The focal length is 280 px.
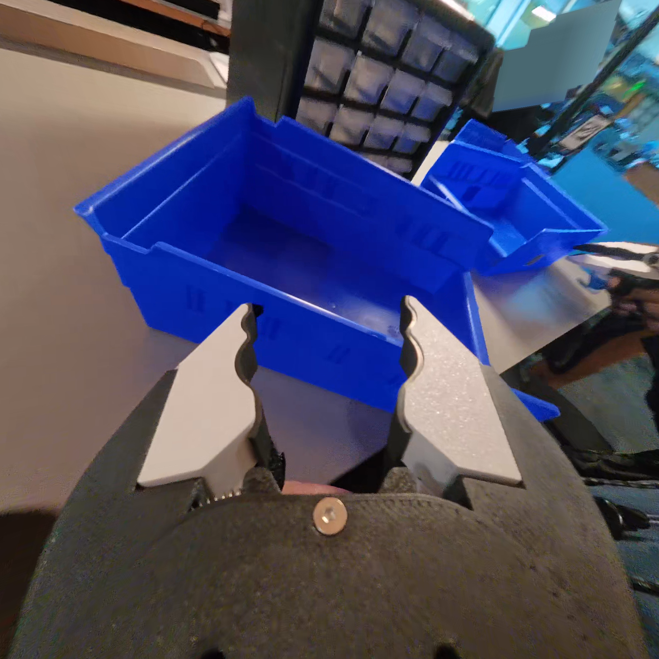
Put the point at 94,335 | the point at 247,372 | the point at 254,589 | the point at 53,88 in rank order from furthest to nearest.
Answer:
the point at 53,88
the point at 94,335
the point at 247,372
the point at 254,589

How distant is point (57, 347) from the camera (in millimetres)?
178

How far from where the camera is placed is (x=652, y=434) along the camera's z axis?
6.178 feet

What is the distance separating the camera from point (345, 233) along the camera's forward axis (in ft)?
1.055

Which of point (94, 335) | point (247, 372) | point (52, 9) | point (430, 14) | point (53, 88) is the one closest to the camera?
point (247, 372)

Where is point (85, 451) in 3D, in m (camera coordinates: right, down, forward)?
(-0.138, 0.069, 0.157)

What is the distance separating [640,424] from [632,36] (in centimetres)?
219.4

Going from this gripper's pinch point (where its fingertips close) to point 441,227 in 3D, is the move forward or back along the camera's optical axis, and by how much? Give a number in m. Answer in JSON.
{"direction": "forward", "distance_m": 0.145}

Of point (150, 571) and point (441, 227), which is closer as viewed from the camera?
point (150, 571)

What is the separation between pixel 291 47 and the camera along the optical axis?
254mm

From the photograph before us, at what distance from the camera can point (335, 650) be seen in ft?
0.121

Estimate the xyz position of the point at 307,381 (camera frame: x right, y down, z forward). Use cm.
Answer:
(-1.8, 4.1, 22.0)

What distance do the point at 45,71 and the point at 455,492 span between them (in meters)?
0.558

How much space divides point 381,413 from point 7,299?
0.921ft

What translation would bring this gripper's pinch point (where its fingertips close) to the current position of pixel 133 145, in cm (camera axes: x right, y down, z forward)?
(-22.1, -19.1, 15.8)

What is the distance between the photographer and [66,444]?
15.5 centimetres

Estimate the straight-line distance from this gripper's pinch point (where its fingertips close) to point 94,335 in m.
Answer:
0.168

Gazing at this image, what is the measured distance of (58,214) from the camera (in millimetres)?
230

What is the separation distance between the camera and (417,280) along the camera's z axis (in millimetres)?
350

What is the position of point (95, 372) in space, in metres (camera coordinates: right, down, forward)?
(-0.151, 0.028, 0.179)

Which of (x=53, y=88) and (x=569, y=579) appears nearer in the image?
(x=569, y=579)

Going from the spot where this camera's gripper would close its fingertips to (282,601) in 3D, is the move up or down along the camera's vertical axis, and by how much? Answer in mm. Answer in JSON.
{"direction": "down", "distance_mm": 56}

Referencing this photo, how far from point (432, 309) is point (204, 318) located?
0.268 meters

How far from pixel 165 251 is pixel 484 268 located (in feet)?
1.488

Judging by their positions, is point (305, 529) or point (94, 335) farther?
point (94, 335)

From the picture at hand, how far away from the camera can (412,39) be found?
0.973ft

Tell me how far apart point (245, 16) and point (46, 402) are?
0.417 meters
